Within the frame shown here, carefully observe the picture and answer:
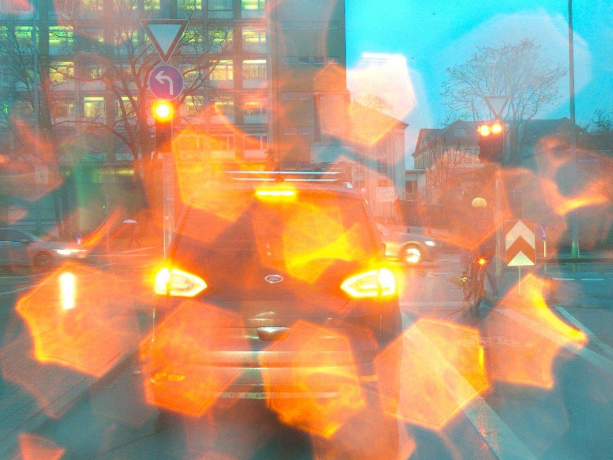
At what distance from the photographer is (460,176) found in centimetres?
1255

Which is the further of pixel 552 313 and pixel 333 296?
pixel 552 313

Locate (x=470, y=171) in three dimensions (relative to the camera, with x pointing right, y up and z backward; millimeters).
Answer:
(2841, 964, -12448)

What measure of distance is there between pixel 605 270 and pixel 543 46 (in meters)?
5.21

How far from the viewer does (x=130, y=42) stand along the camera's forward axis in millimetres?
12397

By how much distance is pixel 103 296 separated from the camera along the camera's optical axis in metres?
12.5

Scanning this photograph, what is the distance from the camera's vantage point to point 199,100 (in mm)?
12656

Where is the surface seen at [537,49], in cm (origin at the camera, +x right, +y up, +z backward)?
(485, 361, -1500)

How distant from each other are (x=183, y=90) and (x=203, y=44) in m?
2.20

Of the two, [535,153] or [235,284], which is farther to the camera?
[535,153]

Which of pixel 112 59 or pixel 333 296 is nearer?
pixel 333 296

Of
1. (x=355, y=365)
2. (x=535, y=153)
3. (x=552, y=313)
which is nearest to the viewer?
(x=355, y=365)

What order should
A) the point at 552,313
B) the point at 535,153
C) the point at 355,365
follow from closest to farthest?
1. the point at 355,365
2. the point at 552,313
3. the point at 535,153

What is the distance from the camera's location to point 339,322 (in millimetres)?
4746

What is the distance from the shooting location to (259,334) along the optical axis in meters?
4.67

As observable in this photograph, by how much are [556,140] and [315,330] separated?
1189 centimetres

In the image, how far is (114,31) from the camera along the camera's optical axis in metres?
12.3

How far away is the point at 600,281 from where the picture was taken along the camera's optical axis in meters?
11.9

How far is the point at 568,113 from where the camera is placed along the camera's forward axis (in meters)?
12.1

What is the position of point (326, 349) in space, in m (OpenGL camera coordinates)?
(0.13, -0.73, -4.67)

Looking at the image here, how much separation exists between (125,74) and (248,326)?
8.76 m

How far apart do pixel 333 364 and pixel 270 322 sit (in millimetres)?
480

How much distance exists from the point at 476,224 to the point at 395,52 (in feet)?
15.5
